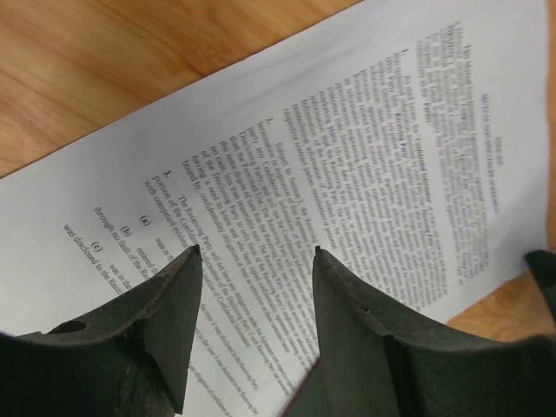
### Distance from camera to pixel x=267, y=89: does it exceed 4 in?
Yes

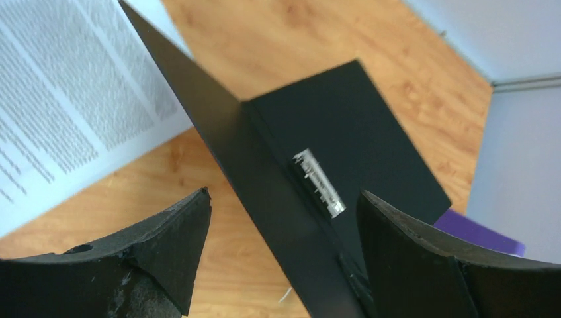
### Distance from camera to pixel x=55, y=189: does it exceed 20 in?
No

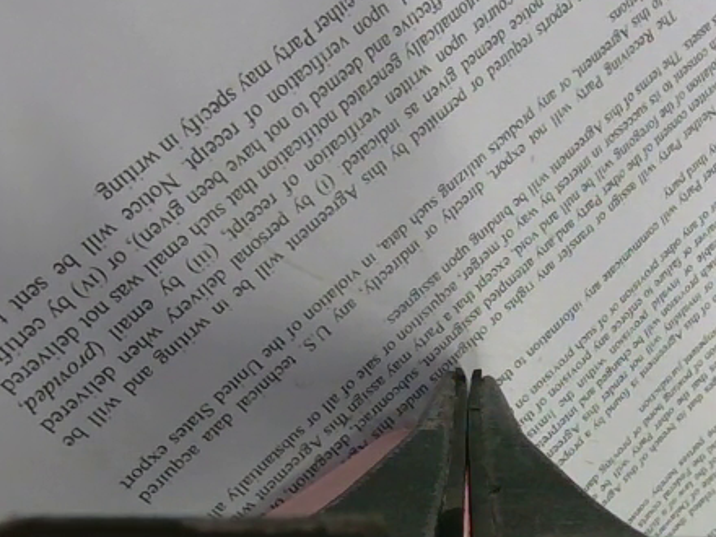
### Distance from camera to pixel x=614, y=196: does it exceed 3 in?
Yes

